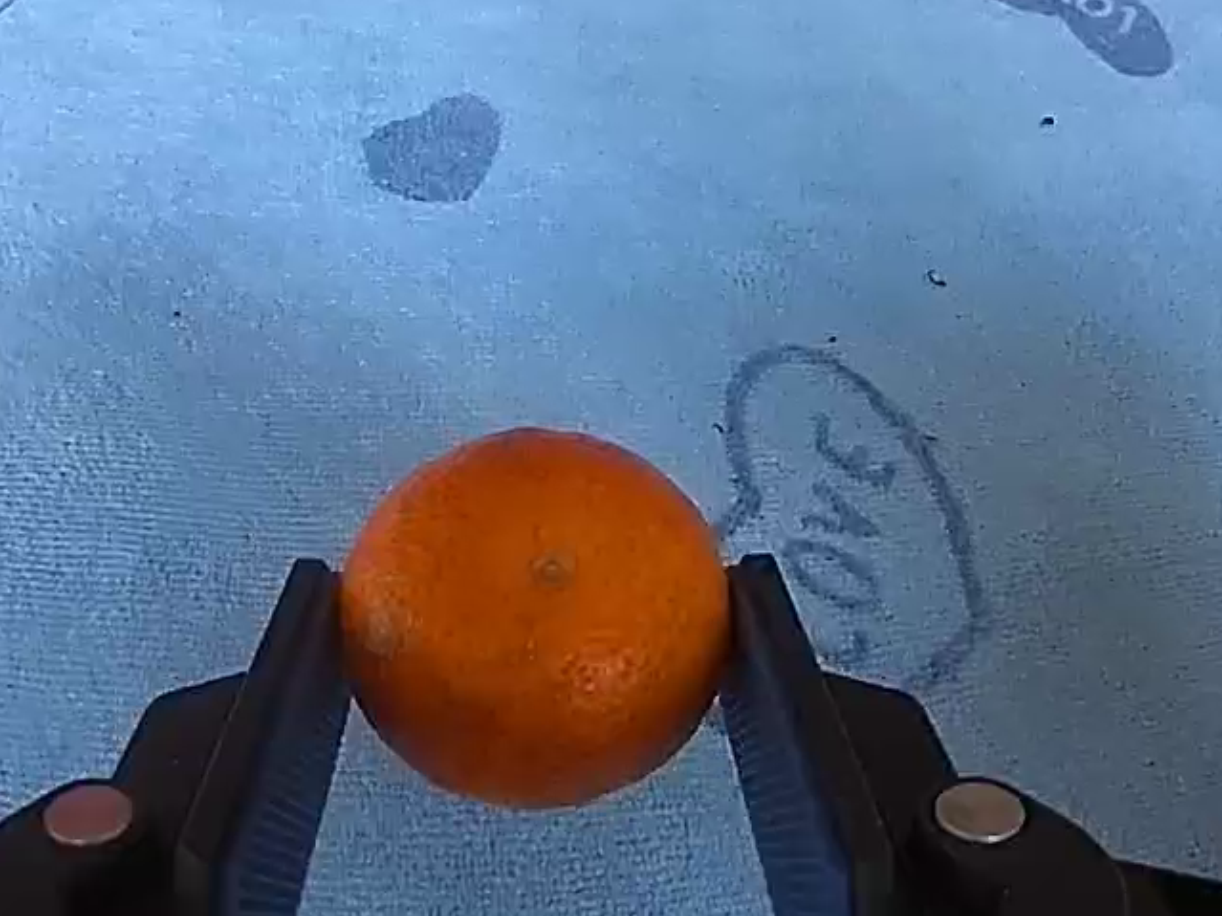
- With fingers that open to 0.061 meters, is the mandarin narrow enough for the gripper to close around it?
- yes
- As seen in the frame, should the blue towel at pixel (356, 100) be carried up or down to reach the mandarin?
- down
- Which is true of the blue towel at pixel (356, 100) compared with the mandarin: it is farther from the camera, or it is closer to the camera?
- farther
